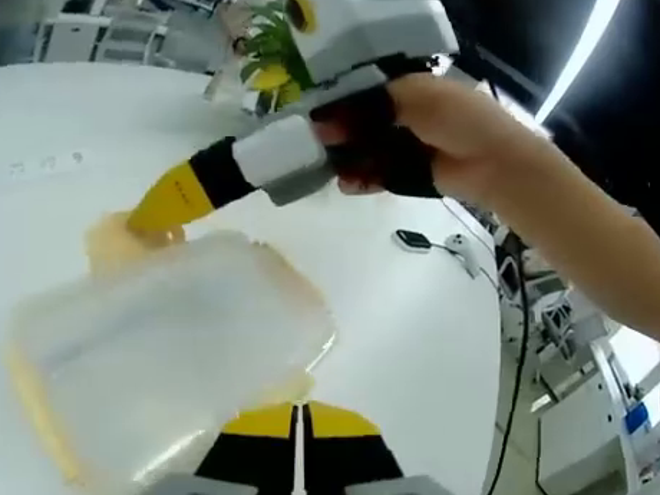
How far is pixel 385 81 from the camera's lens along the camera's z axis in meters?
0.106

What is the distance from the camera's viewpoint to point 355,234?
49.2cm

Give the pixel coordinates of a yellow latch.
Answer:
[118, 240]

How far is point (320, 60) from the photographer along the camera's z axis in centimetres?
13.7

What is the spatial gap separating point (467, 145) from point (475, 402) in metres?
0.350

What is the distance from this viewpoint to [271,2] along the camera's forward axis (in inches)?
14.62

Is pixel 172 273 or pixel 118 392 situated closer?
pixel 118 392

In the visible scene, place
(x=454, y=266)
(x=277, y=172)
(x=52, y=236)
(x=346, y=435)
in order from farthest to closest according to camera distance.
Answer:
1. (x=454, y=266)
2. (x=52, y=236)
3. (x=277, y=172)
4. (x=346, y=435)

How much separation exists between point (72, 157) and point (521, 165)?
42.6cm

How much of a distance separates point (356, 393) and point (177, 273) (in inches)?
7.52

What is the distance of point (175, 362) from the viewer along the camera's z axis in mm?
180

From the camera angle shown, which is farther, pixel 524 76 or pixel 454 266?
pixel 524 76

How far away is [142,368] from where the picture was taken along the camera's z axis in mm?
161

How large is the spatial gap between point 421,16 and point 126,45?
119.38 inches

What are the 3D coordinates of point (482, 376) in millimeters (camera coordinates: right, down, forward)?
(234, 188, 384)

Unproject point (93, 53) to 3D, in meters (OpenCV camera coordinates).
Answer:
(-1.938, -1.717, 1.580)

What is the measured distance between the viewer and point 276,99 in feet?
1.419

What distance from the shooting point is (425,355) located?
1.140ft
